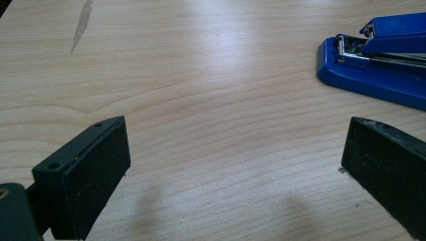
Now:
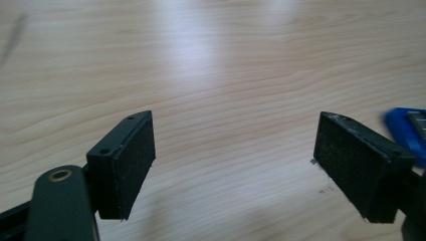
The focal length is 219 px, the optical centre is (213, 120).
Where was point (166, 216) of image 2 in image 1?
[245, 211]
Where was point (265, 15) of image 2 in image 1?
out of view
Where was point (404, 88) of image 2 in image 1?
out of view
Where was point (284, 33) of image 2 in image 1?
[356, 16]
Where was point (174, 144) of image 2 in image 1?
[246, 133]
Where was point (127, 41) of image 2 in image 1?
[186, 25]
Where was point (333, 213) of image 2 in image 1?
out of view
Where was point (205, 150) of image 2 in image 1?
[281, 141]
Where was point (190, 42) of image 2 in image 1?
[252, 26]
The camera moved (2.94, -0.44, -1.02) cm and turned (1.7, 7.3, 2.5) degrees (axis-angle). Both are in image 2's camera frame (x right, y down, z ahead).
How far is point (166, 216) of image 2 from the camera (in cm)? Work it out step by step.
Match in image 1: (245, 211)
Lens distortion: small
Corrected for the turn = (245, 211) rotated by (-1.7, -7.3, -2.5) degrees = (221, 217)
Parallax in x = 221 - 166 = 55 px
Pixels from centre = 221 - 213 = 8 px
Depth = (focal length × move right - pixels from centre × move ahead) / parallax = (219 × 2.94 - 8 × (-1.02)) / 55 = (643.86 - (-8.16)) / 55 = 652.02 / 55 = 11.9 cm
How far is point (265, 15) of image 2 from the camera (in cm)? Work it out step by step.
Match in image 1: out of view, so can't triangulate
Depth by eye ≈ 27.3 cm
